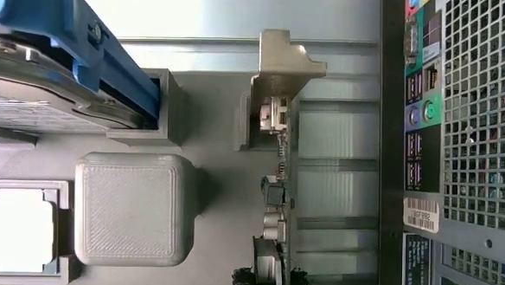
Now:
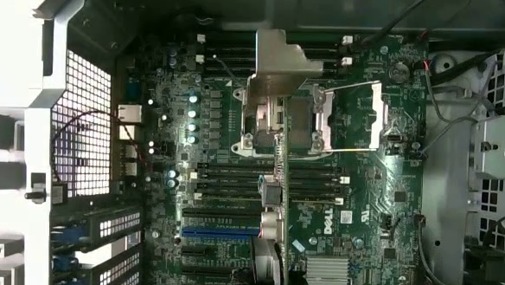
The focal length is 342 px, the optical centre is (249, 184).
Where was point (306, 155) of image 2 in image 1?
out of view
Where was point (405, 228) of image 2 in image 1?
out of view
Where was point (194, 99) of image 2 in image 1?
out of view
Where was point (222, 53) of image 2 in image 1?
out of view
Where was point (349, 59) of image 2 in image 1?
out of view
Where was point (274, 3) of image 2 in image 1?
out of view
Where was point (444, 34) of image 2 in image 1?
out of view
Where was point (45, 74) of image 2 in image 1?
out of view
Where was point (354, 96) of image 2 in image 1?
out of view
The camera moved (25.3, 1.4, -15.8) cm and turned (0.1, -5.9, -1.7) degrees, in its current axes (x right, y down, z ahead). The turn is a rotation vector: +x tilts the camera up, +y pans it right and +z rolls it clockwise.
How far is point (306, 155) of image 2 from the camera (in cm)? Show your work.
Same point in image 1: out of view, so can't triangulate
Depth ≈ 34.6 cm
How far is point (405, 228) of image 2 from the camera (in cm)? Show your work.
Same point in image 1: out of view, so can't triangulate
Depth ≈ 34.4 cm
